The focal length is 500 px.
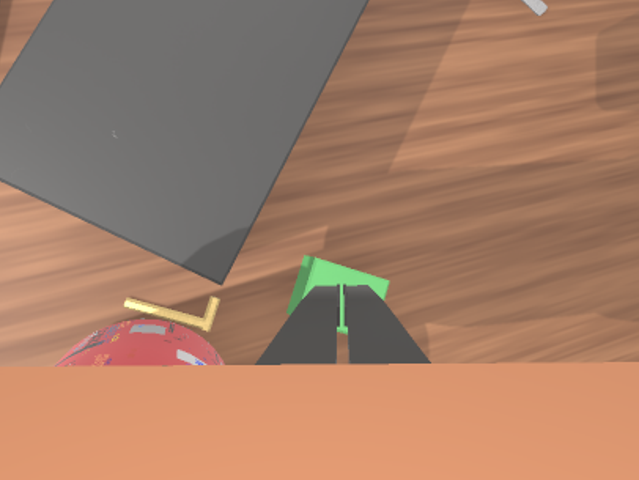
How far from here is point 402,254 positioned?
23.8 cm

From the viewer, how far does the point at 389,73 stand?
0.235 m

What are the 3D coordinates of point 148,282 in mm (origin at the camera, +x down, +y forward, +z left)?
(17, 210, 70)

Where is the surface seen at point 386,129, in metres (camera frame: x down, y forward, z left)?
(-0.052, 0.235, -0.032)

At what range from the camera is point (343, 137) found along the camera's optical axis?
230mm

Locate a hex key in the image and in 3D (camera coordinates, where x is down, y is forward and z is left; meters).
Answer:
[177,315], at (0.031, 0.209, 0.058)

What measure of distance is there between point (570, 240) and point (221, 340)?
185 mm

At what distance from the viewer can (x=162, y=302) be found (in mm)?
211

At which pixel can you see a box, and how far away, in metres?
[181, 73], 0.125 metres

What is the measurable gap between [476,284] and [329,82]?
0.396ft

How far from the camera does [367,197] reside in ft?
0.765

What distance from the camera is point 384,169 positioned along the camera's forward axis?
235 millimetres

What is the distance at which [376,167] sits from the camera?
0.768ft

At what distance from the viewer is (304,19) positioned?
0.133 metres
